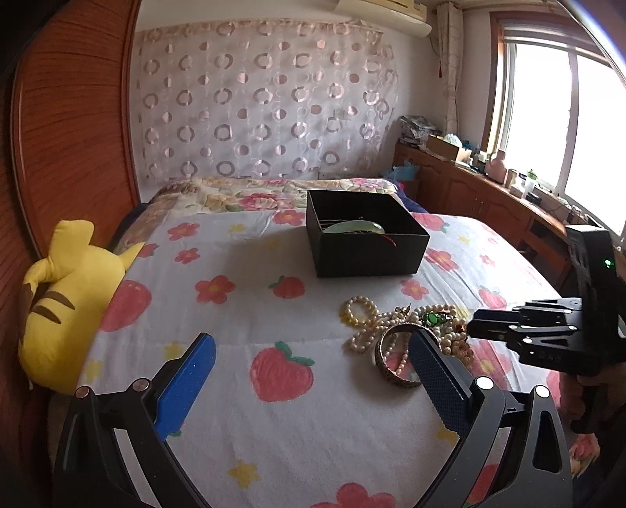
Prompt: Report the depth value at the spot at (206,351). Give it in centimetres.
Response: 9.7 centimeters.

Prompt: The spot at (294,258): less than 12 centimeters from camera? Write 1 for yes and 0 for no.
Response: 0

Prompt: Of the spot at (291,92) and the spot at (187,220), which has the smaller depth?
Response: Going with the spot at (187,220).

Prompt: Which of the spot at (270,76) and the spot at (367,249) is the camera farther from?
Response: Probably the spot at (270,76).

